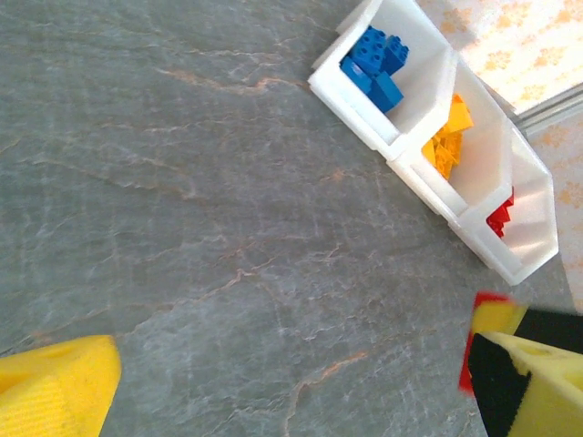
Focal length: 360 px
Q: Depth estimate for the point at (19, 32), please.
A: 223 mm
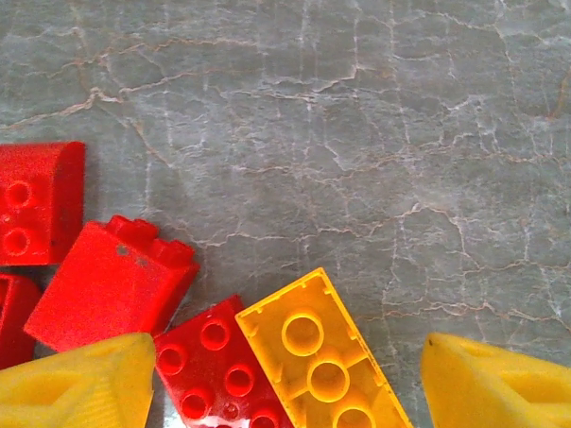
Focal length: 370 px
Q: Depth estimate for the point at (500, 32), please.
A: 145 mm
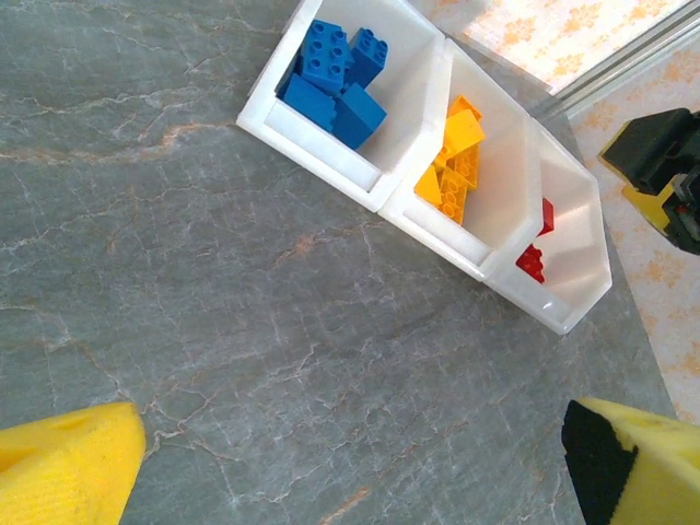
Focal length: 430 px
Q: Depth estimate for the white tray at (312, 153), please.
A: 300 mm
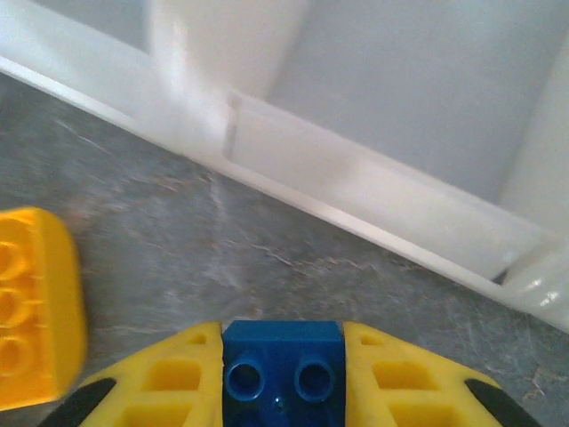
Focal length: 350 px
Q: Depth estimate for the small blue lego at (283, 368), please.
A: 79 mm
